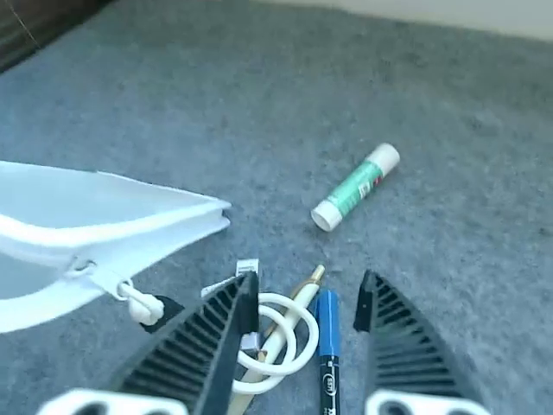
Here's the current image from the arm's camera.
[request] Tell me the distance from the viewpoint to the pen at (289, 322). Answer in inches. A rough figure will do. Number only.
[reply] 10
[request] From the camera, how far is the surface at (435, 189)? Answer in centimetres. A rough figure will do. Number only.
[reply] 29
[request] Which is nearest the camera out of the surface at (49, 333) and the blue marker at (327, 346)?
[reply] blue marker at (327, 346)
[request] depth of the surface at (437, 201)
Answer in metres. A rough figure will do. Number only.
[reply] 0.28
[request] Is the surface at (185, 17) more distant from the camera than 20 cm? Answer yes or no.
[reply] yes
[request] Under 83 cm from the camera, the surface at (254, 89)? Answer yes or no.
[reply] yes
